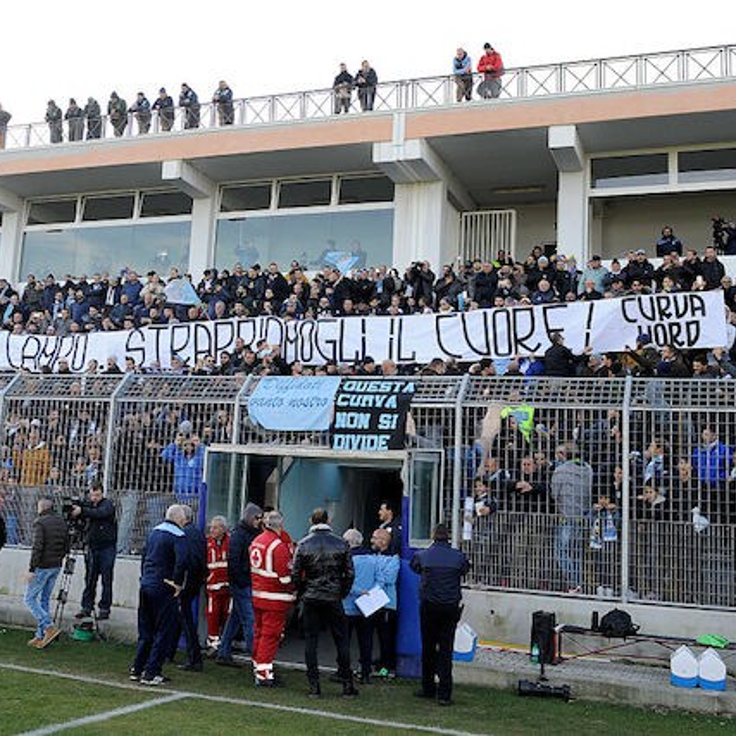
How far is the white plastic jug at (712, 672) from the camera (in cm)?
957.0
